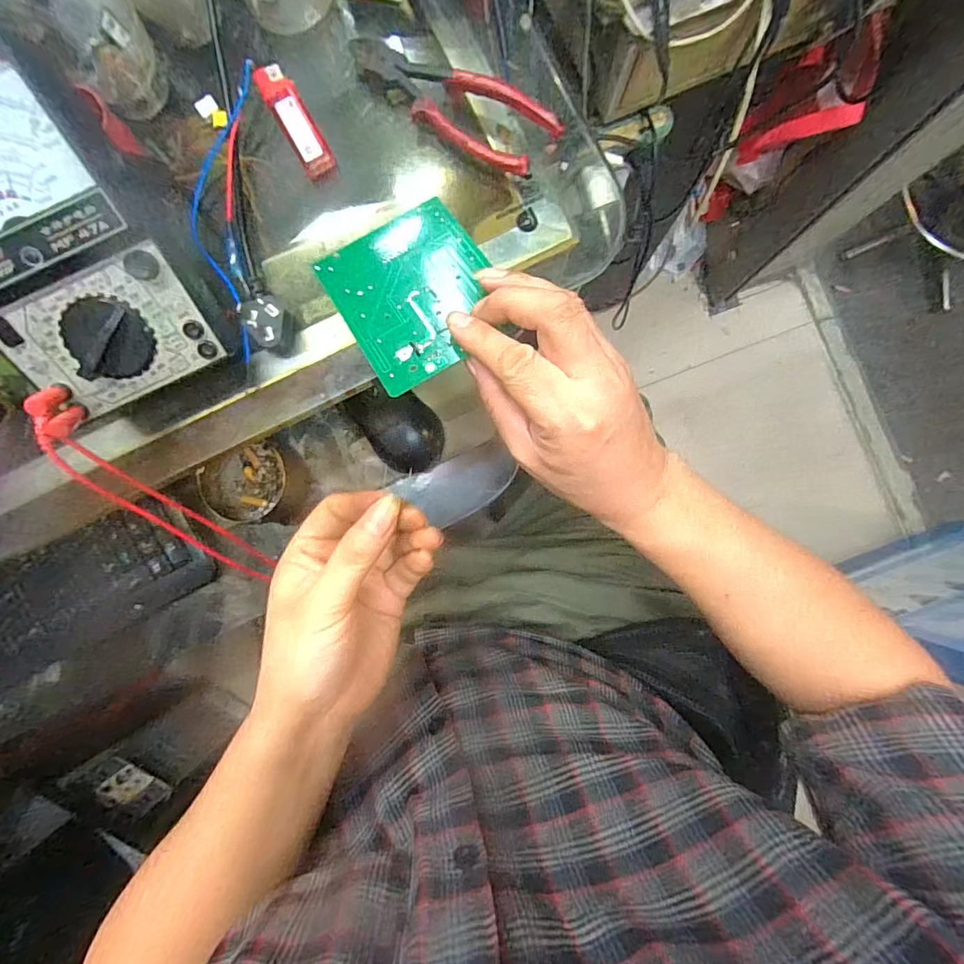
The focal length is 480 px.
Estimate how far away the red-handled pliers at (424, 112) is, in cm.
32.6
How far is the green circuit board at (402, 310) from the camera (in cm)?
28.9
